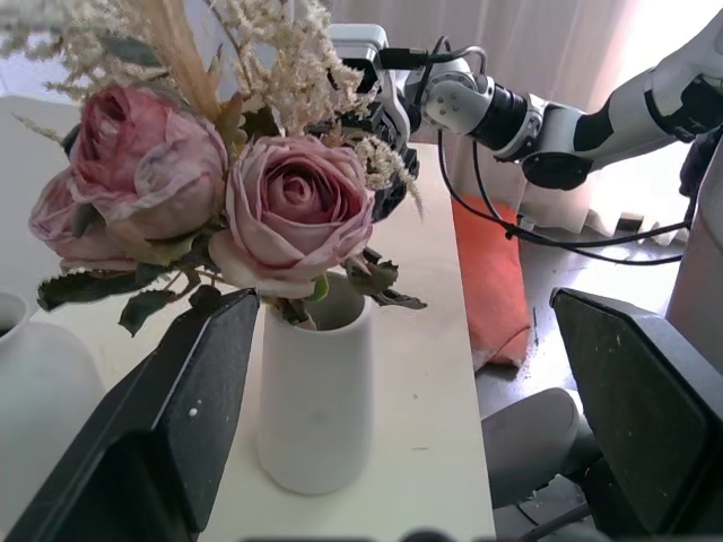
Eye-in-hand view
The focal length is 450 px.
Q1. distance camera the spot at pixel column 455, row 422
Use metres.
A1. 0.332 metres

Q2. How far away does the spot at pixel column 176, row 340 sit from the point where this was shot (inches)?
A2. 2.9 inches

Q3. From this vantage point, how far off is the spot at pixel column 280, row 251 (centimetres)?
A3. 13.1 centimetres

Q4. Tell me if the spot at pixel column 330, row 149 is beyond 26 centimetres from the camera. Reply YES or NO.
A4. NO

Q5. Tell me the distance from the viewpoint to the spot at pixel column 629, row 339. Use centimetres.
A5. 7.5 centimetres

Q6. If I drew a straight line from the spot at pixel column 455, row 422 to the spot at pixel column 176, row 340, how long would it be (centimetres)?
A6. 29.5 centimetres

